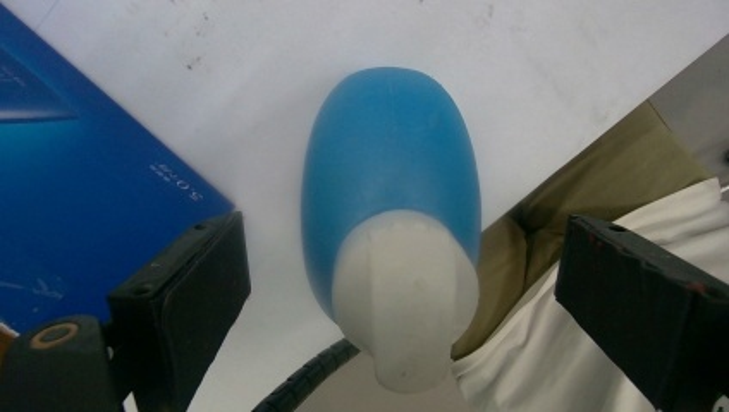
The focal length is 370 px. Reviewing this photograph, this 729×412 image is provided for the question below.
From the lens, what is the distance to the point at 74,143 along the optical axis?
17.1cm

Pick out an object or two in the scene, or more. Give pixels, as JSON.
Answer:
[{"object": "bottle", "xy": [391, 181]}]

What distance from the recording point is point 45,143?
0.16 m

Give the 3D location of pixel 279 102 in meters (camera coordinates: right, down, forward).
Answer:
(-0.054, -0.066, 0.234)

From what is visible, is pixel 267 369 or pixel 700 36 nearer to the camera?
pixel 700 36

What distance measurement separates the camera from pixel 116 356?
2.48 inches

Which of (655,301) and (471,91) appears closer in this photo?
(655,301)

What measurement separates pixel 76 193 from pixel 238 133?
0.10 m

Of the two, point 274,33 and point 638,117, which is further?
point 638,117

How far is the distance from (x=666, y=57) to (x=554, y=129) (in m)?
0.08

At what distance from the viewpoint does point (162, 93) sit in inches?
8.98

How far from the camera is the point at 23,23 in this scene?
210mm

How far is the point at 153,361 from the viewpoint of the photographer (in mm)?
66

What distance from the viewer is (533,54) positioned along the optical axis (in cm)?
22.9

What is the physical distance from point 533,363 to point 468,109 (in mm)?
230

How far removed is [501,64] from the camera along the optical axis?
0.23 meters

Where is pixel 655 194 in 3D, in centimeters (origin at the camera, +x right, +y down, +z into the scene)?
(26.4, -1.1, 33.5)

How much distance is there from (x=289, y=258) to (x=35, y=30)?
0.20m
